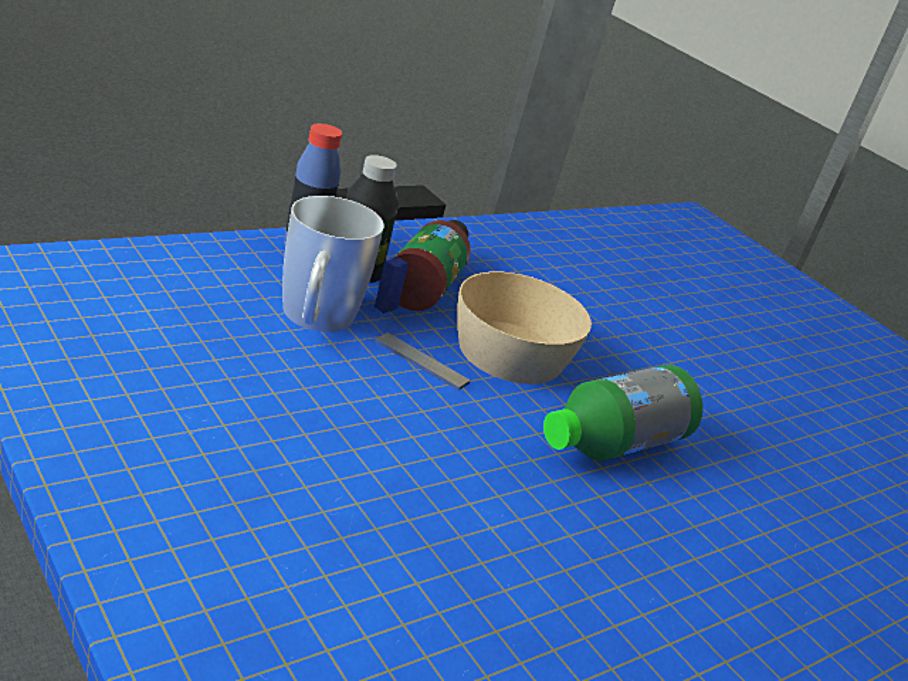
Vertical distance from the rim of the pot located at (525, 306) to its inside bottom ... 4.8 cm
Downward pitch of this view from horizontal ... 30 deg
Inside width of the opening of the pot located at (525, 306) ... 12.1 cm
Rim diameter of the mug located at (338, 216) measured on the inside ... 7.8 cm
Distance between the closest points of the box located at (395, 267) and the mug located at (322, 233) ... 1.9 cm
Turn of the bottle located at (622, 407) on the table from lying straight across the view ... 35 deg
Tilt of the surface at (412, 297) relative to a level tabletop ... 90 deg
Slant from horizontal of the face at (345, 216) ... 90 deg
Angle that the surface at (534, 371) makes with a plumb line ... 16 deg
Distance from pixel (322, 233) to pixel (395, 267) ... 10.3 cm
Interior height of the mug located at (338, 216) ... 9.5 cm
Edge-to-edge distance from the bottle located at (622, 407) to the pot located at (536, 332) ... 4.9 cm
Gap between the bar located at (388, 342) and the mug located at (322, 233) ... 2.9 cm
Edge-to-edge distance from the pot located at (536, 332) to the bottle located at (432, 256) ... 2.1 cm
